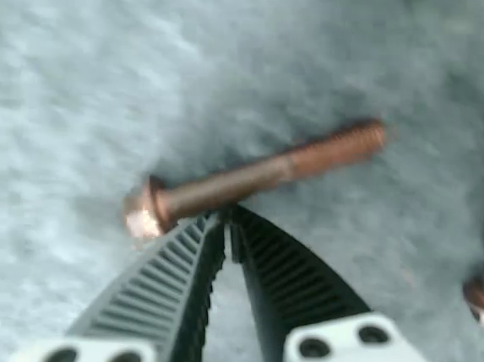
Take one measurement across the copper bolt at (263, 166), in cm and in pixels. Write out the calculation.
True span ~ 8.3 cm
Edge pixels: (124, 218), (381, 123)
Apparent span = sqrt((381 - 124)**2 + (218 - 123)**2) = 274 px
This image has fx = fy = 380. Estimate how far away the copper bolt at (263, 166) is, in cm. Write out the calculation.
Depth = focal length * true span / apparent span = 380 * 8.3 / 274 = 11.5 cm
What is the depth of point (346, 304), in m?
0.086
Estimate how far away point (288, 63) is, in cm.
10.9
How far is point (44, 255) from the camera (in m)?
0.129
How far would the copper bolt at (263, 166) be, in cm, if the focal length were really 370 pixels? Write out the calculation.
Depth = focal length * true span / apparent span = 370 * 8.3 / 274 = 11.2 cm
